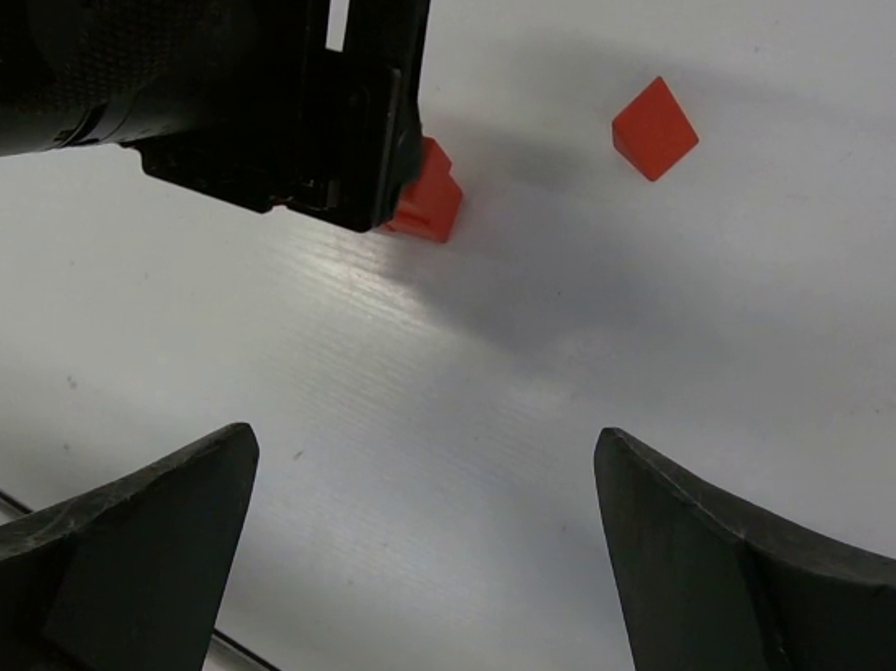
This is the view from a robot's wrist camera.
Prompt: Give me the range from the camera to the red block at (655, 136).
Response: 12 inches

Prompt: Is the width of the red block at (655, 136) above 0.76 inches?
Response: yes

